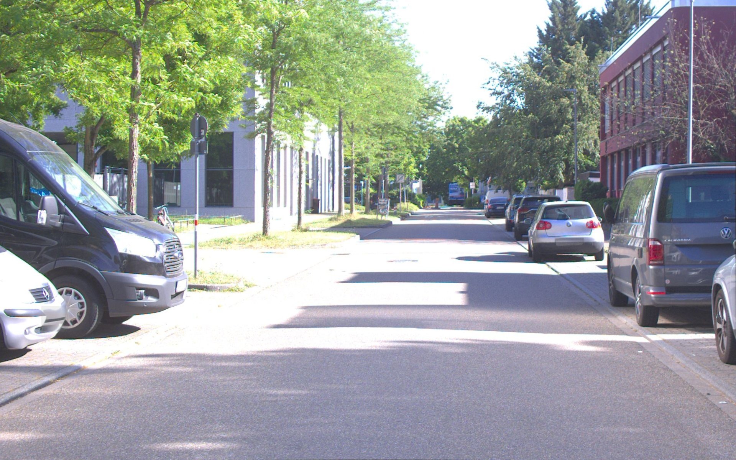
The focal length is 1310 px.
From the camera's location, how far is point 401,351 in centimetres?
1293

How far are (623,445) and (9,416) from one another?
431 cm

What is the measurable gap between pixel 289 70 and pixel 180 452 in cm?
3243

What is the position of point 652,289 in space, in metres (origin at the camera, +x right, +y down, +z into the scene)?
(3.53, 0.78, 16.17)

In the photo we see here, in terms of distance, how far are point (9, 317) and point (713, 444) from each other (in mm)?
6453

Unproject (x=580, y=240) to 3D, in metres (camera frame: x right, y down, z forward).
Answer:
(5.16, 0.36, 31.53)

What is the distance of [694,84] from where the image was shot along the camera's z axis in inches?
1903

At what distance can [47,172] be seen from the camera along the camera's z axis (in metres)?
14.4

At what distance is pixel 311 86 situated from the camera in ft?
152

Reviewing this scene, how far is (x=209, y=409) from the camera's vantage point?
31.0ft

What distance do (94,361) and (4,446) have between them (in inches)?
159

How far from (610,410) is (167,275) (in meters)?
6.25

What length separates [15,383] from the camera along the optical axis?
1080 centimetres

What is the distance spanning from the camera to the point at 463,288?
21.3 meters

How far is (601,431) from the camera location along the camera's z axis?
28.8 feet

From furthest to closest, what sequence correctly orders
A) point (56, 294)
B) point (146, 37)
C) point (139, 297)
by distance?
point (146, 37) > point (139, 297) > point (56, 294)

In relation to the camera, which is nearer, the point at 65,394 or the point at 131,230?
the point at 65,394

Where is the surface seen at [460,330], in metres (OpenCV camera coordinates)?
(1.07, 1.18, 14.83)

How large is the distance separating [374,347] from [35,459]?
230 inches

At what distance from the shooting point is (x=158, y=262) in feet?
48.4

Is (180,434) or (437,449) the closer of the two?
(437,449)

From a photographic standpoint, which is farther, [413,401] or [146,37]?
[146,37]

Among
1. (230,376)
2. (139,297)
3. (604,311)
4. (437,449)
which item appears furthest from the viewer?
(604,311)
